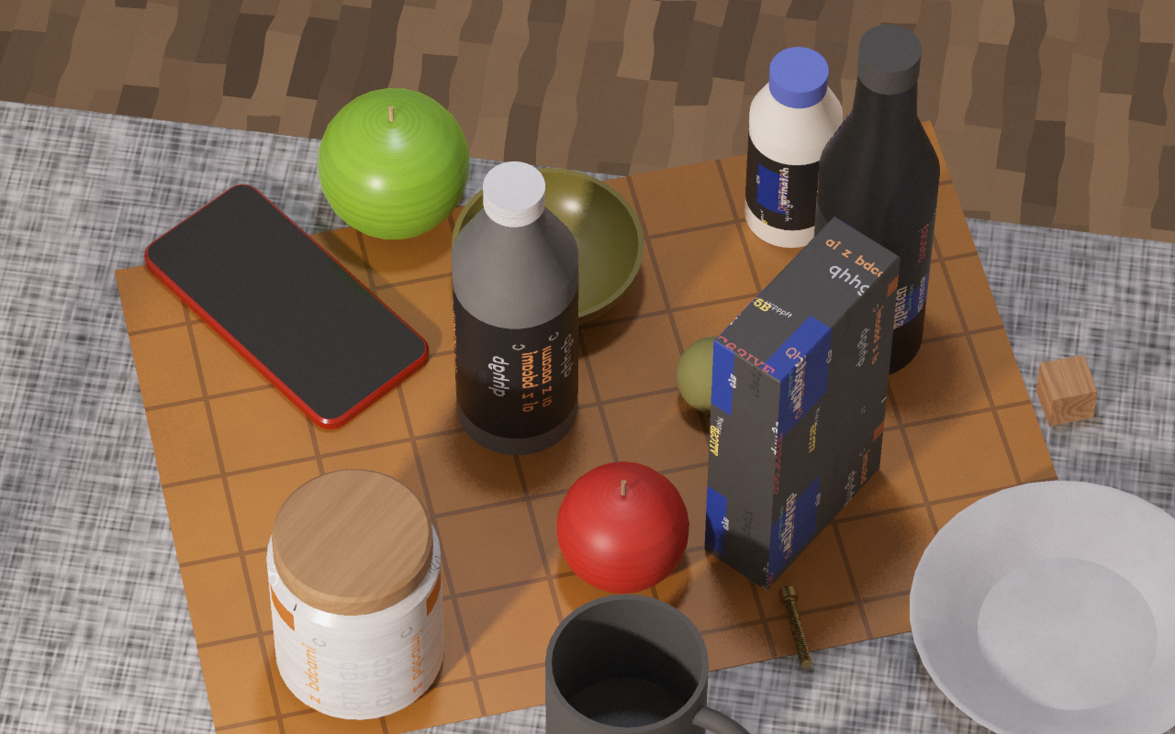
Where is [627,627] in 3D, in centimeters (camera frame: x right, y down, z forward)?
(1.9, 12.6, 223.4)

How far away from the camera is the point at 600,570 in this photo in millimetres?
2269

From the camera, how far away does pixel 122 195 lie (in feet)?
8.04

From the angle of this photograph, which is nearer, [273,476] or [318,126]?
[273,476]

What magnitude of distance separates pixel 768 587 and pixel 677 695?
80 mm

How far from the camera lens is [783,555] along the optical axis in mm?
2298

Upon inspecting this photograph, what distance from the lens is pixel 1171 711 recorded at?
2245mm

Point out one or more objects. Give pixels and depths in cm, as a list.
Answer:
- jar (356, 594): 217.6 cm
- bottle (887, 174): 225.7 cm

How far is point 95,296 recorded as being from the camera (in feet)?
7.91

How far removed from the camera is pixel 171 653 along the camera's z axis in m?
2.28

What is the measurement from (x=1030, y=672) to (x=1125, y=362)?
20.1 cm

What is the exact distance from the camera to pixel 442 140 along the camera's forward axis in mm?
2390

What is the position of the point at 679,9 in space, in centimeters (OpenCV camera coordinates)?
(6.8, -26.4, 341.2)

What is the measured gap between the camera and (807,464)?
2254mm

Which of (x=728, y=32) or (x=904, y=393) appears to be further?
(x=728, y=32)

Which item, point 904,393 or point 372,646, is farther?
point 904,393

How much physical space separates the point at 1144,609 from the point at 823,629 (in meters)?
0.16

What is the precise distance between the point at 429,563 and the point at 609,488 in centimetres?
11.7
